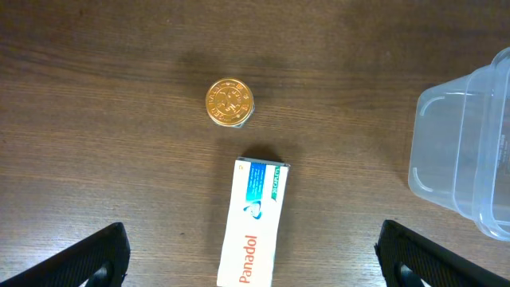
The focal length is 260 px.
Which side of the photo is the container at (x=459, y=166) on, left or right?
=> Right.
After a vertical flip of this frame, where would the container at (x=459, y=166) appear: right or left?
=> Right.
